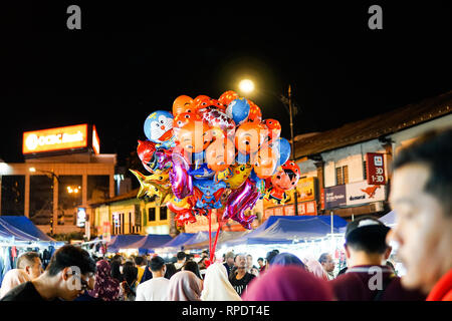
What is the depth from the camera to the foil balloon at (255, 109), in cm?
852.3
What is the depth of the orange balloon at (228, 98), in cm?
840.6
